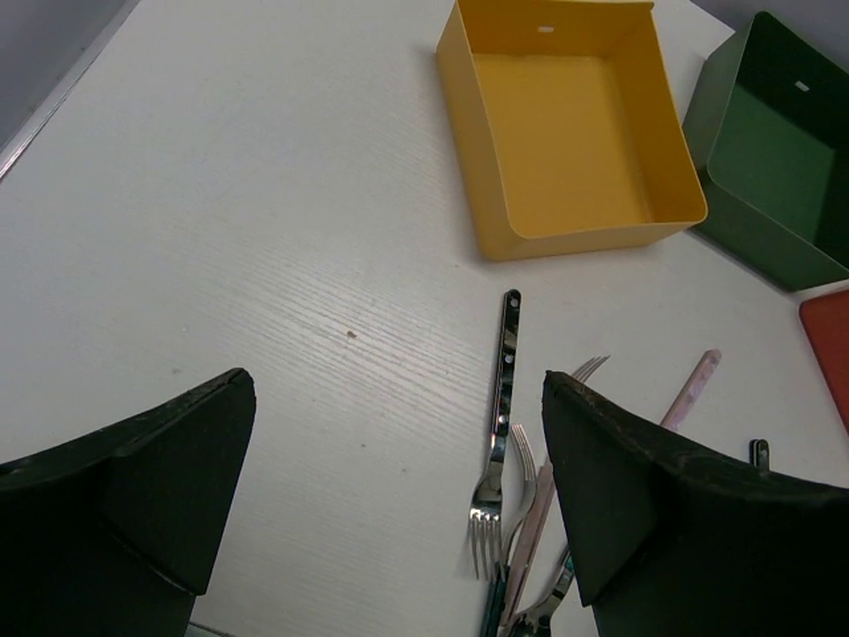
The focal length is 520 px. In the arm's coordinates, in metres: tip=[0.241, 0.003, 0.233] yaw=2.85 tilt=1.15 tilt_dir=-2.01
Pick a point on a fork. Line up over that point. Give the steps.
Fork: at (484, 510)
Where the gripper would land: (310, 423)
Offset right in the image ≈ 0.127 m
Offset up in the image ≈ -0.060 m
Image right, in the arm's axes = (cos(yaw), sin(yaw)) = (cos(2.85), sin(2.85)) = (-0.958, 0.287)
Image up, in the arm's axes = (-sin(yaw), cos(yaw)) = (-0.287, -0.958)
Move = offset right × image right + offset up × image up = 0.127 × (-0.958, 0.287) + (-0.060) × (-0.287, -0.958) = (-0.104, 0.094) m
New position = tip + move = (0.241, 0.003) + (-0.104, 0.094) = (0.137, 0.097) m
Distance to move = √((-0.104)² + 0.094²) = 0.140 m
Lined up before moving (within 0.02 m)? 0.140 ≥ 0.02, so no
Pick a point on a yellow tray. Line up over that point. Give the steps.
Yellow tray: at (576, 162)
Where the gripper would land: (310, 423)
Offset right in the image ≈ 0.222 m
Offset up in the image ≈ 0.232 m
Image right, in the arm's axes = (cos(yaw), sin(yaw)) = (cos(2.85), sin(2.85)) = (-0.958, 0.287)
Image up, in the arm's axes = (-sin(yaw), cos(yaw)) = (-0.287, -0.958)
Move = offset right × image right + offset up × image up = 0.222 × (-0.958, 0.287) + 0.232 × (-0.287, -0.958) = (-0.279, -0.159) m
New position = tip + move = (0.241, 0.003) + (-0.279, -0.159) = (-0.038, -0.156) m
Distance to move = √((-0.279)² + (-0.159)²) = 0.321 m
Lined up before moving (within 0.02 m)? 0.321 ≥ 0.02, so no
